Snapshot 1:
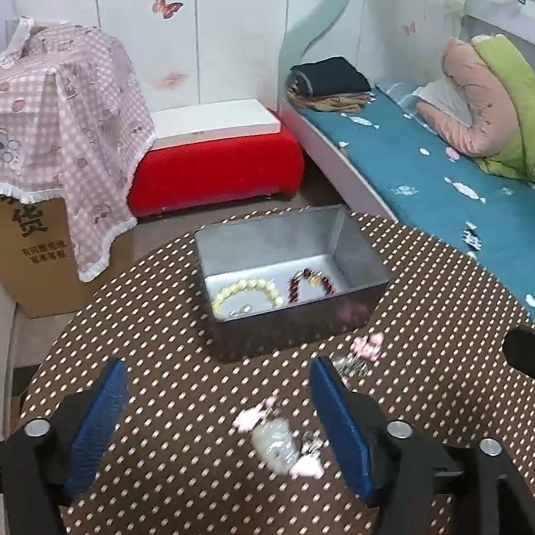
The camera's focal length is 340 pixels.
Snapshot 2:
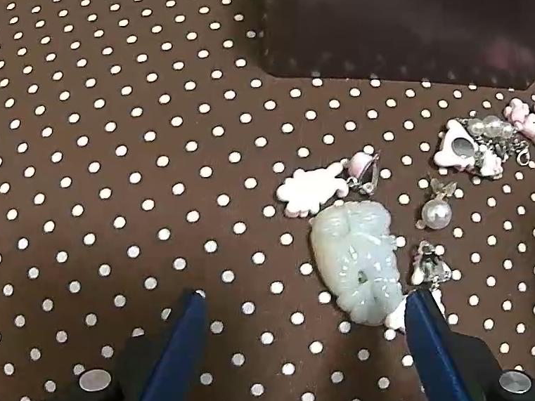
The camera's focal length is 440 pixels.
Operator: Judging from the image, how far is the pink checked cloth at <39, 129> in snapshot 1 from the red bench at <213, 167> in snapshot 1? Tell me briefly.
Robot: Somewhere around 78.5 centimetres.
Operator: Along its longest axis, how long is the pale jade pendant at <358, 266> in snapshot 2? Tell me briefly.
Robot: 4.4 centimetres.
